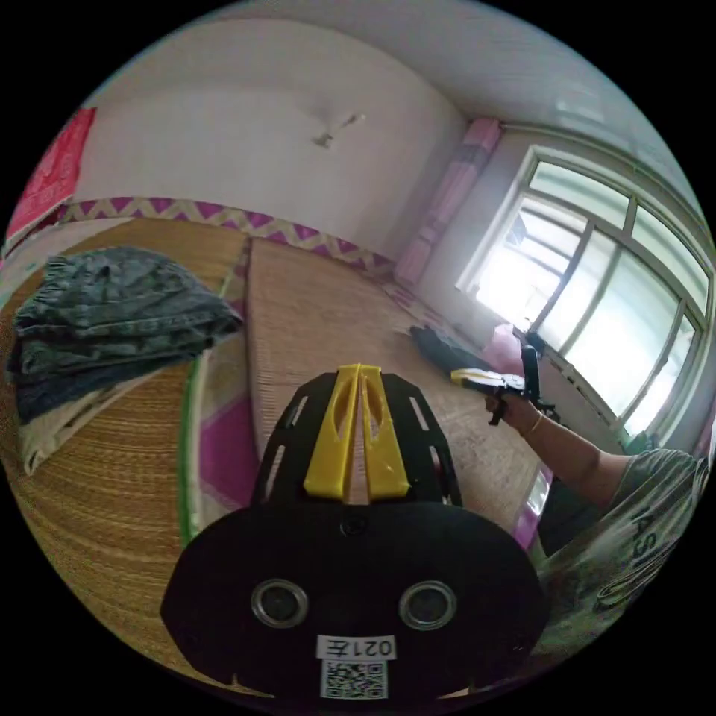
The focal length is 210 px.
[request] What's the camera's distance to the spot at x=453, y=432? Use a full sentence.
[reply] The distance between the camera and the spot at x=453, y=432 comes out to 47.5 centimetres.
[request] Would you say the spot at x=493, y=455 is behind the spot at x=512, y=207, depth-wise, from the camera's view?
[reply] no
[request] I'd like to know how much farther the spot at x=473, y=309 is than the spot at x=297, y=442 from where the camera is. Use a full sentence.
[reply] From the viewpoint, the spot at x=473, y=309 is farther than the spot at x=297, y=442 by approximately 146.2 centimetres.
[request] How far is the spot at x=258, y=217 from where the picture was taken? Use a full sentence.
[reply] By my estimate, the spot at x=258, y=217 is 127.9 centimetres from the camera.
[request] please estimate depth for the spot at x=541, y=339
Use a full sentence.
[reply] The distance from the camera to the spot at x=541, y=339 is 116.5 centimetres.
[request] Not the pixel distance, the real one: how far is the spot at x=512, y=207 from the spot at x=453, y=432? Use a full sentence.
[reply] Between the spot at x=512, y=207 and the spot at x=453, y=432, the distance is 202.2 centimetres.
